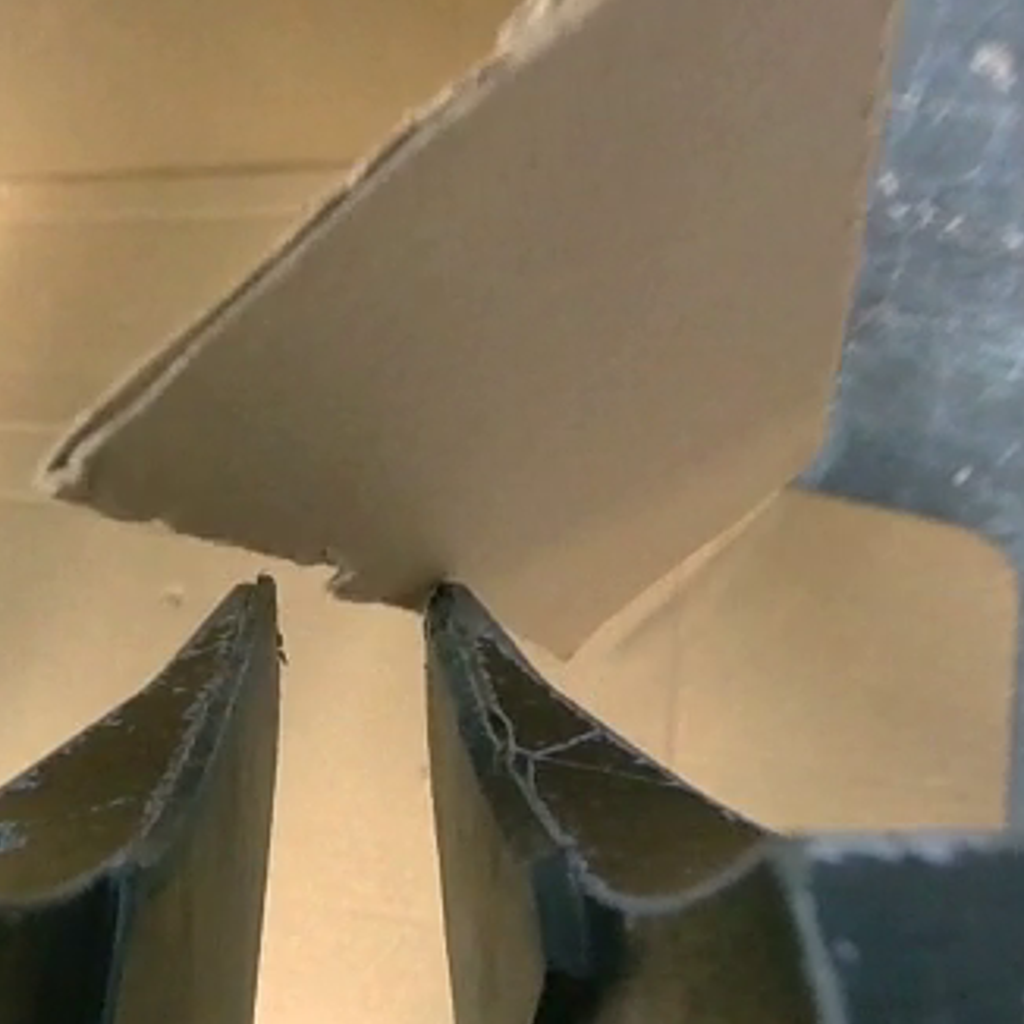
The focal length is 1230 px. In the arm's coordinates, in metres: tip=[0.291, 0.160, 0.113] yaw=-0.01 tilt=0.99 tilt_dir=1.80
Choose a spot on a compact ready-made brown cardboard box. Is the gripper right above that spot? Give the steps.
Compact ready-made brown cardboard box: at (20, 111)
Spot straight below the gripper: (357, 612)
Error right in the image ≈ -0.094 m
Error up in the image ≈ 0.096 m
Image right, in the arm's axes = (cos(yaw), sin(yaw)) = (cos(-0.01), sin(-0.01)) = (1.000, -0.010)
Image up, in the arm's axes = (-sin(yaw), cos(yaw)) = (0.010, 1.000)
Move = error right × image right + error up × image up = -0.094 × (1.000, -0.010) + 0.096 × (0.010, 1.000) = (-0.093, 0.097) m
Goal = tip + move = (0.291, 0.160) + (-0.093, 0.097) = (0.198, 0.257) m
Length of the move = √((-0.093)² + 0.097²) = 0.134 m
Lined up (within 0.02 m)? 0.134 ≥ 0.02, so no
